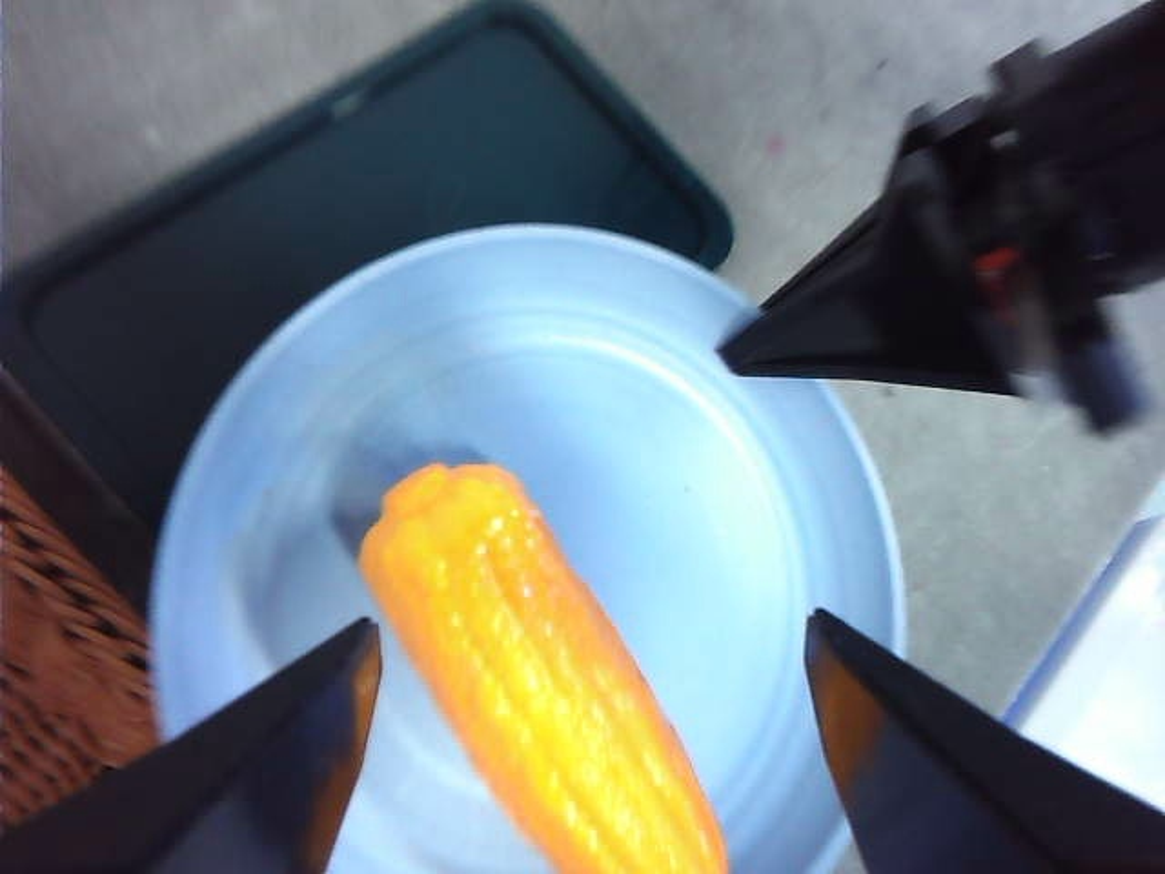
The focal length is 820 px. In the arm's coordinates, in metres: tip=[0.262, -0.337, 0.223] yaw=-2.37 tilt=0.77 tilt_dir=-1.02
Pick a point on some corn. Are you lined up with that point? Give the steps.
Corn: at (530, 676)
Spot straight below the gripper: (523, 694)
Gap right in the image ≈ 0.001 m
Gap up in the image ≈ 0.004 m
Image right, in the arm's axes = (cos(yaw), sin(yaw)) = (cos(-2.37), sin(-2.37)) = (-0.717, -0.697)
Image up, in the arm's axes = (-sin(yaw), cos(yaw)) = (0.697, -0.717)
Move = gap right × image right + gap up × image up = 0.001 × (-0.717, -0.697) + 0.004 × (0.697, -0.717) = (0.002, -0.004) m
Target = tip + move = (0.262, -0.337) + (0.002, -0.004) = (0.264, -0.341) m
Distance to move = √(0.002² + (-0.004)²) = 0.004 m
Lined up (within 0.02 m)? 0.004 < 0.02, so yes
